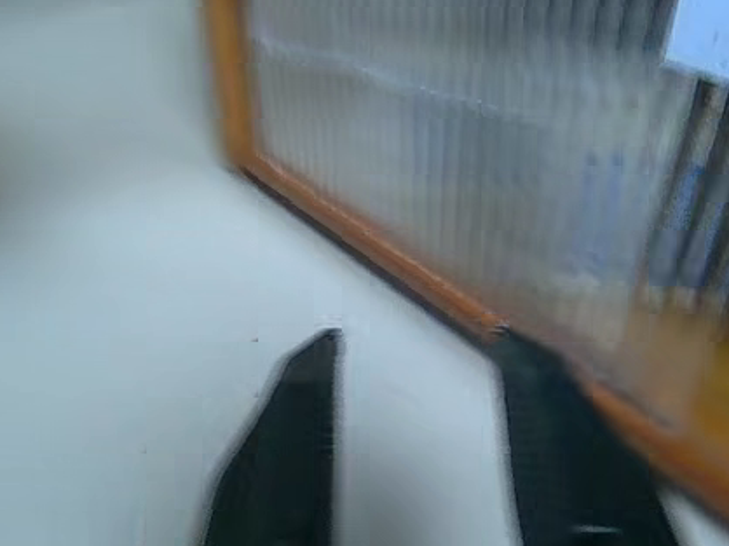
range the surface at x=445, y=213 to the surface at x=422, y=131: 29 millimeters
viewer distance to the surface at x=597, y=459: 78 millimeters
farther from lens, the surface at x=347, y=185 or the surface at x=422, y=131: the surface at x=347, y=185
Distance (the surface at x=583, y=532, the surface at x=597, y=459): 10 millimeters
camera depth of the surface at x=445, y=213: 241 millimeters
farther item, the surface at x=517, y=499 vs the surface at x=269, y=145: the surface at x=269, y=145
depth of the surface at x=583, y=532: 71 millimeters
